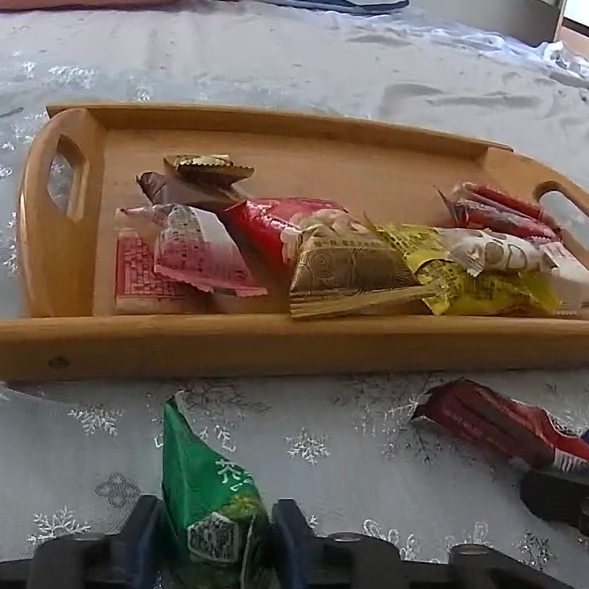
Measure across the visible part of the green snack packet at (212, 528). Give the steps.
Actual size ≈ 2.2 cm
Endpoints: (173, 533), (268, 522)
Size in pixels = √((268 − 173)² + (533 − 522)²) = 96 px
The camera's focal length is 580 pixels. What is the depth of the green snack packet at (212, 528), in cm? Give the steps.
Distance = focal length × actual size / size in pixels = 580 × 2.2 / 96 = 13.3 cm
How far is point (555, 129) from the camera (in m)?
0.607
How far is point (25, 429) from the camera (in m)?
0.185
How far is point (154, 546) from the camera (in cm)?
12.3
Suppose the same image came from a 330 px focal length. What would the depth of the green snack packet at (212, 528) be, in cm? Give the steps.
Distance = focal length × actual size / size in pixels = 330 × 2.2 / 96 = 7.6 cm
